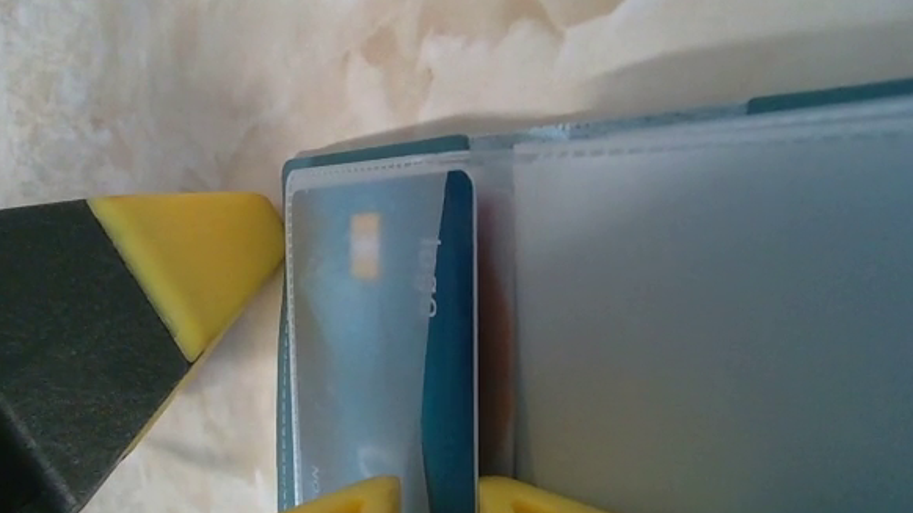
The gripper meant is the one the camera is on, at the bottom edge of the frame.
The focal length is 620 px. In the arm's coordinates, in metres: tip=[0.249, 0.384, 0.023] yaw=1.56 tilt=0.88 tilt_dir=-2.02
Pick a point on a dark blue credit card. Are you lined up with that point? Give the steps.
Dark blue credit card: pixel (452, 314)
Going straight down, the gripper lands at: (469, 493)
Offset right in the image ~ -0.005 m
Offset up in the image ~ 0.028 m
Image right, in the arm's axes = (cos(yaw), sin(yaw)) = (cos(1.56), sin(1.56)) = (0.011, 1.000)
Image up, in the arm's axes = (-sin(yaw), cos(yaw)) = (-1.000, 0.011)
Move = offset right * image right + offset up * image up = -0.005 * (0.011, 1.000) + 0.028 * (-1.000, 0.011) = (-0.028, -0.005) m
Target = tip + move = (0.249, 0.384) + (-0.028, -0.005) = (0.221, 0.379) m
Distance to move = sqrt((-0.028)**2 + (-0.005)**2) = 0.028 m
Lined up (within 0.02 m)? 0.028 >= 0.02, so no
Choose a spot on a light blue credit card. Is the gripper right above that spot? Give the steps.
Light blue credit card: pixel (355, 330)
Going straight down, the gripper lands at: (469, 493)
Offset right in the image ~ -0.034 m
Offset up in the image ~ 0.021 m
Image right, in the arm's axes = (cos(yaw), sin(yaw)) = (cos(1.56), sin(1.56)) = (0.011, 1.000)
Image up, in the arm's axes = (-sin(yaw), cos(yaw)) = (-1.000, 0.011)
Move = offset right * image right + offset up * image up = -0.034 * (0.011, 1.000) + 0.021 * (-1.000, 0.011) = (-0.021, -0.034) m
Target = tip + move = (0.249, 0.384) + (-0.021, -0.034) = (0.228, 0.350) m
Distance to move = sqrt((-0.021)**2 + (-0.034)**2) = 0.040 m
Lined up (within 0.02 m)? 0.040 >= 0.02, so no
